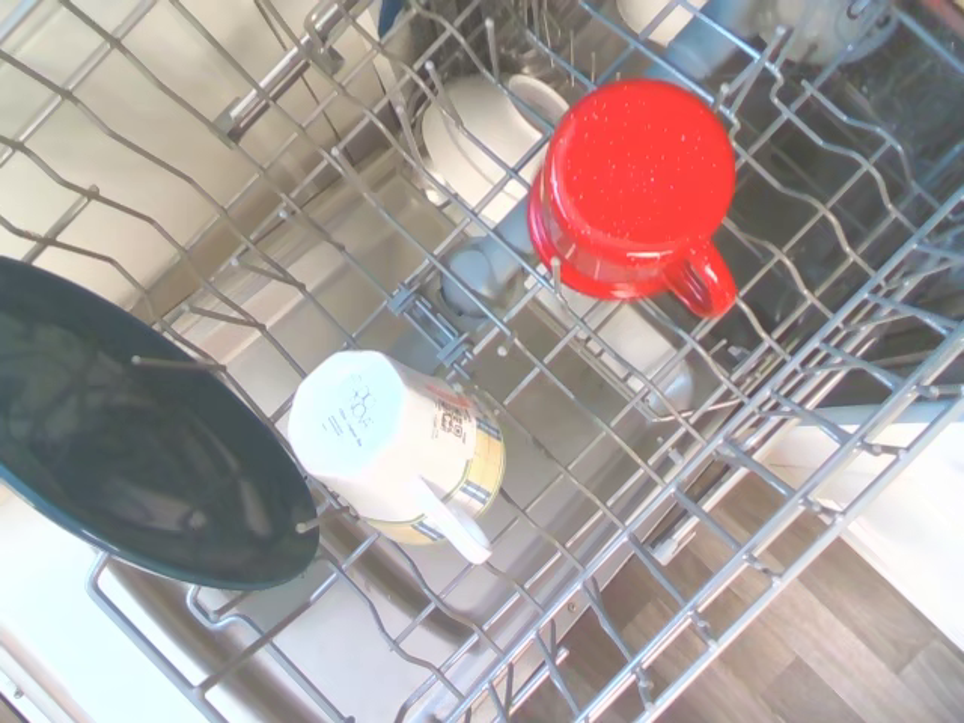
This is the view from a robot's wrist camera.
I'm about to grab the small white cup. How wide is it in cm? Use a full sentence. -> From the image, the width of the small white cup is estimated at 7.3 cm.
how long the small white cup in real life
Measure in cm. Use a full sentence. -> Lengthwise, the small white cup comes in at around 10.5 cm.
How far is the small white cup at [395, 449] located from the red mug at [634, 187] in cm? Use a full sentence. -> A string stretched from the small white cup to the red mug would measure 14.8 cm.
